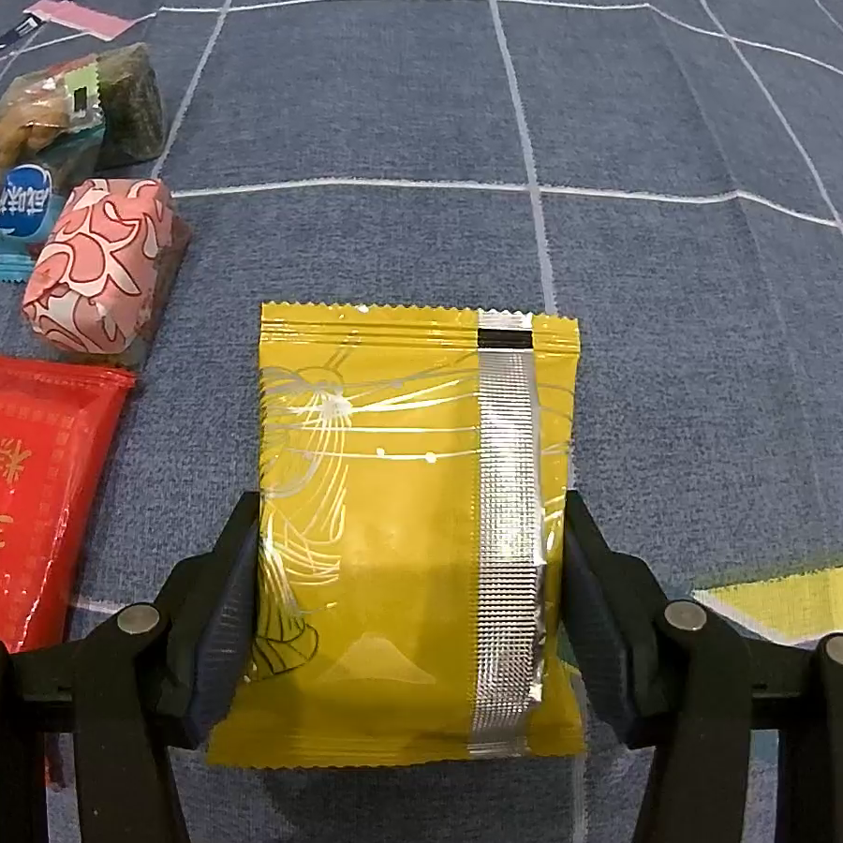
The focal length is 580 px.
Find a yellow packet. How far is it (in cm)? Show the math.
Pixel: (410, 529)
Edges: (259, 535), (563, 535)
Apparent size = 563 - 259 = 304 px
Real size ~ 5.7 cm
Depth = focal length * real size / apparent size = 580 * 5.7 / 304 = 10.9 cm
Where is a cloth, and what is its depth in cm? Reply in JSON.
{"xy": [691, 145], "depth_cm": 18.2}
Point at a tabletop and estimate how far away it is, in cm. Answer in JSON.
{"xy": [738, 304], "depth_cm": 15.0}
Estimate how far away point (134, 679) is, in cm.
6.2
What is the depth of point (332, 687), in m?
0.092
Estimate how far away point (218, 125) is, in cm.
18.7
